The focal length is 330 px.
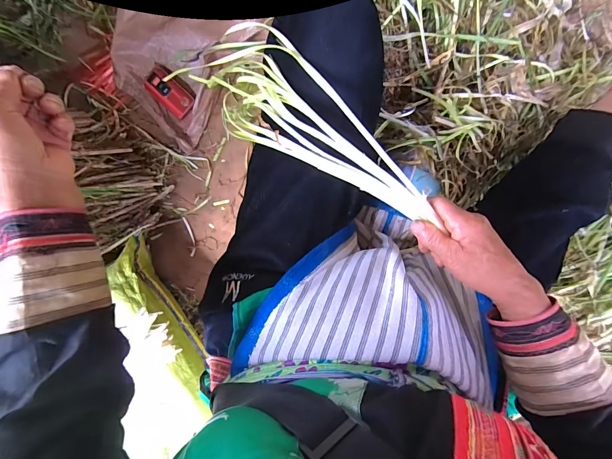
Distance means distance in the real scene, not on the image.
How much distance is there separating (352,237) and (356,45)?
0.22 metres

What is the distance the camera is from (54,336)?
267 millimetres

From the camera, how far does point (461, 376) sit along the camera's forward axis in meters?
0.29

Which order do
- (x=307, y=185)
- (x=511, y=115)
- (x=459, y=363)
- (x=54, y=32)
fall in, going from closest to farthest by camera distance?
(x=459, y=363) < (x=307, y=185) < (x=511, y=115) < (x=54, y=32)

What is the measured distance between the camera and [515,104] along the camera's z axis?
569mm

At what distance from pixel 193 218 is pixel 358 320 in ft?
1.85

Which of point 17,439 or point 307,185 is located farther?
point 307,185

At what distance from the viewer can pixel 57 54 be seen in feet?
2.40

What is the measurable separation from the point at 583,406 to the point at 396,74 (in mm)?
518

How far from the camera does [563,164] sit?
0.51 meters

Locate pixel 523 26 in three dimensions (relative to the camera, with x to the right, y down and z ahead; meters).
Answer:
(0.398, -0.371, 0.603)

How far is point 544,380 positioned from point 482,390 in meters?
0.05

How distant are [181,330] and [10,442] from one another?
1.505ft

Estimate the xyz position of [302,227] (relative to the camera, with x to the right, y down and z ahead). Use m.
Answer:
(-0.004, -0.002, 0.362)

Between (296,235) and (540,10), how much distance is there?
66.6 centimetres

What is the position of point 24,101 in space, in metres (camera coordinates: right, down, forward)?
(-0.258, -0.118, 0.302)

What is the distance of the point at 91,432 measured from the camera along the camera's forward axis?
0.24 metres

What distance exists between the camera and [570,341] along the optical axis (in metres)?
0.29

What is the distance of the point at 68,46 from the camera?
0.71 metres

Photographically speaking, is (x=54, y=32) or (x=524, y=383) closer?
(x=524, y=383)

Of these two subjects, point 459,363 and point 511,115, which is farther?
point 511,115

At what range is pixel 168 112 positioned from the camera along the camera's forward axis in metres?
0.73

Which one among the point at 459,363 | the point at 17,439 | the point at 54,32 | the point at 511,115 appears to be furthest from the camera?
the point at 54,32
